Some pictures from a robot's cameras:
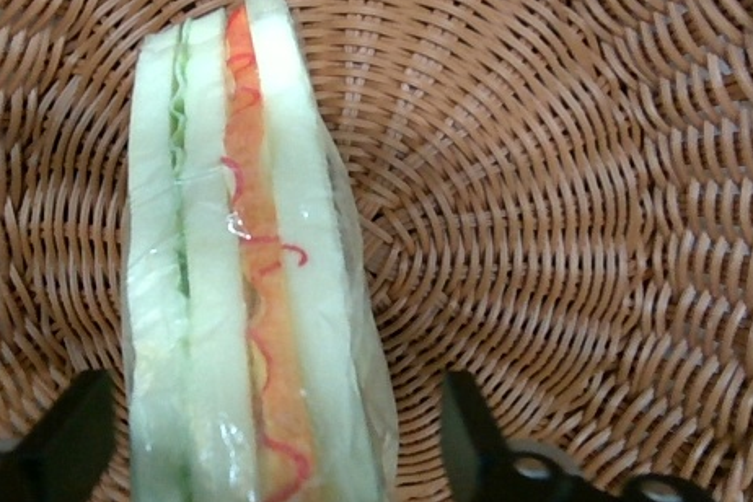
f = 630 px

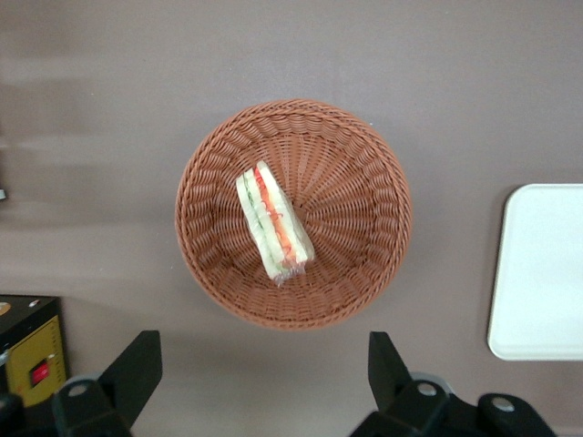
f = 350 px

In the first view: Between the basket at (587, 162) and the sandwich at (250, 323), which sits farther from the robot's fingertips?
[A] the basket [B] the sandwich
A
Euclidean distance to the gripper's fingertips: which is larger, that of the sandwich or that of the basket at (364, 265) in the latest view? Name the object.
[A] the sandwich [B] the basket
B
